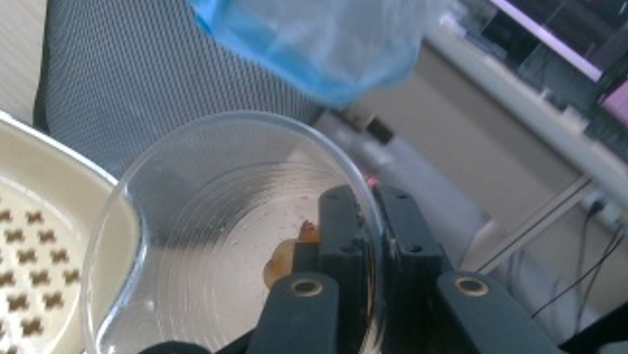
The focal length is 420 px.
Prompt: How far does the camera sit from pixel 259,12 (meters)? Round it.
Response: Depth: 0.19 meters.

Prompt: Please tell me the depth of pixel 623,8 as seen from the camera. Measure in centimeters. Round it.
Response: Looks like 146 centimeters.

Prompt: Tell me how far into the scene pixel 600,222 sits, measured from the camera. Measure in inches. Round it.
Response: Somewhere near 53 inches.

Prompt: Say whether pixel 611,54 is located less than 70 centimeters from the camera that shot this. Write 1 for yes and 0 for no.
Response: 0

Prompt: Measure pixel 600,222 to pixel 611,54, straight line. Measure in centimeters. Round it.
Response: 64 centimeters or so.

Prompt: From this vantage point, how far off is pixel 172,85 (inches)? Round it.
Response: About 9 inches.

